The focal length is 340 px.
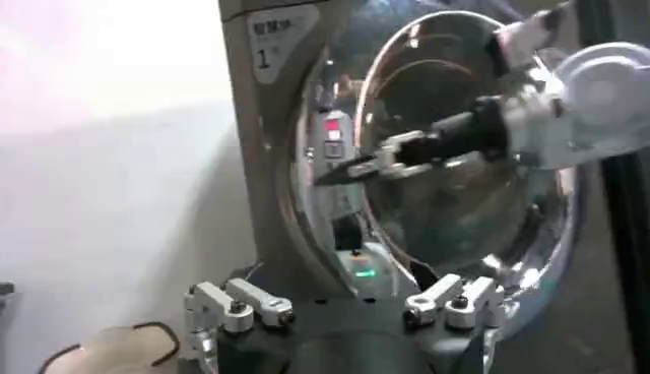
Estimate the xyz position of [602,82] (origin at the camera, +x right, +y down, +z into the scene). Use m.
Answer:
(0.250, -0.093, 0.297)

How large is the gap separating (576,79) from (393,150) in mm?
179

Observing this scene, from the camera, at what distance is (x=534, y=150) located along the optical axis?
31.9cm

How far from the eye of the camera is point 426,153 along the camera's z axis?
1.063 ft

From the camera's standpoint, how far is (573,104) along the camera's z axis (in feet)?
0.992

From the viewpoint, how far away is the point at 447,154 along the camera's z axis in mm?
325

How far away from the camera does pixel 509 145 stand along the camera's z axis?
0.320 meters

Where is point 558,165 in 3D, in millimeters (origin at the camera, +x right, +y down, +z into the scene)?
(232, -22, 329)

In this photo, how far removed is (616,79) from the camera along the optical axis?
29.5 centimetres

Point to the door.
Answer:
(457, 203)

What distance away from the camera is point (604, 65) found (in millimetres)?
299

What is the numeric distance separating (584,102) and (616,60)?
4.6cm

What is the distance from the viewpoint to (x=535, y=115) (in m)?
0.308
